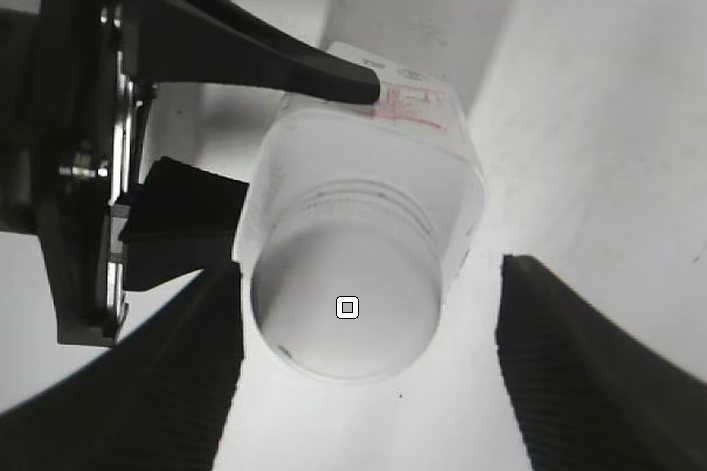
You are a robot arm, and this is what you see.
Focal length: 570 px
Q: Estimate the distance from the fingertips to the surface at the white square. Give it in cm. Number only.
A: 0.6
